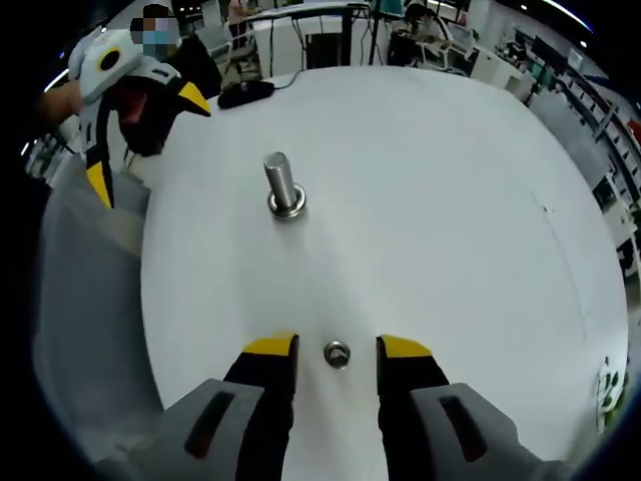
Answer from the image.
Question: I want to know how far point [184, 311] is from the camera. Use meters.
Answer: 0.166m

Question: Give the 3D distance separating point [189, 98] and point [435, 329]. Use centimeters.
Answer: 32.3cm

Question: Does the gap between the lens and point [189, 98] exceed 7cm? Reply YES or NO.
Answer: YES

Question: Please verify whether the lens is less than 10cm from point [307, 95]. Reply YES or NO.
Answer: NO

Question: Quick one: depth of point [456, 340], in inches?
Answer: 5.9in

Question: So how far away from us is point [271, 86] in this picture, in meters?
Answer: 0.301m

